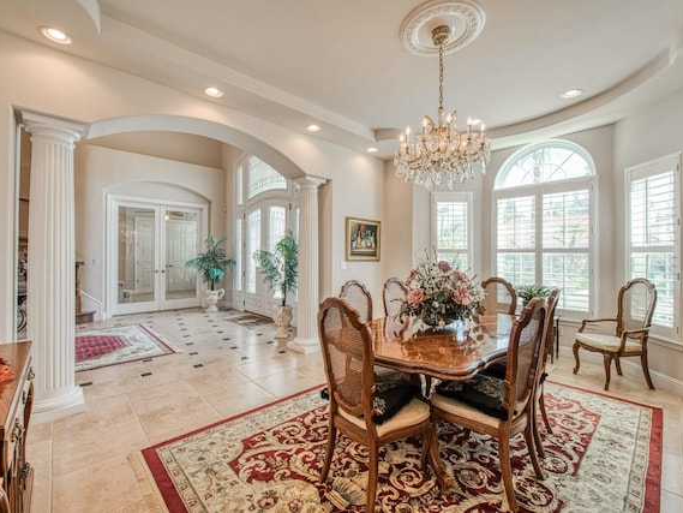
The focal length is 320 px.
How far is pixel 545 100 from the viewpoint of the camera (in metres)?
3.75

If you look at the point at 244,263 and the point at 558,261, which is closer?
the point at 558,261

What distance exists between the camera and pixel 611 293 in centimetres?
412

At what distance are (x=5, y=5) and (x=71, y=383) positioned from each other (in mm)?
2854

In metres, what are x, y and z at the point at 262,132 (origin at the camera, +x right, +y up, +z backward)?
(-0.96, 1.50, -3.91)

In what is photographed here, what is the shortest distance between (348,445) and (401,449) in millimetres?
375

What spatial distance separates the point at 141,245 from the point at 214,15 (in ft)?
22.2

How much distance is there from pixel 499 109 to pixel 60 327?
5.12 m

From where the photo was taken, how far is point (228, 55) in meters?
2.94

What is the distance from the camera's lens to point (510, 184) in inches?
198

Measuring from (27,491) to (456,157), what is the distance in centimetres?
351

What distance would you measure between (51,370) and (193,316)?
4.65m

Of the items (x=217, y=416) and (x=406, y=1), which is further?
(x=217, y=416)

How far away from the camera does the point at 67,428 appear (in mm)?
2541

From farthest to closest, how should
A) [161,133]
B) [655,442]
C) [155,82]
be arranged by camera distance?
[161,133] > [155,82] > [655,442]

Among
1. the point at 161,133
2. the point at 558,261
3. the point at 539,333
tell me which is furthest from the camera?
the point at 161,133

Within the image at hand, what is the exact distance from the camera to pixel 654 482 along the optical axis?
6.42 feet

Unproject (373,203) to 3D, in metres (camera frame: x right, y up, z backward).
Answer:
(0.54, 0.89, -5.38)

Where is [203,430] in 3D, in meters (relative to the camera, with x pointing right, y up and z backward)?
(-1.09, -1.37, -2.54)

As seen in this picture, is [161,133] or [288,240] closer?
[288,240]

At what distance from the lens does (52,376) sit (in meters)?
2.65

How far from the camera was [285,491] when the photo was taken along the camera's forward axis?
188 centimetres

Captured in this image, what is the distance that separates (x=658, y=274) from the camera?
3517 mm
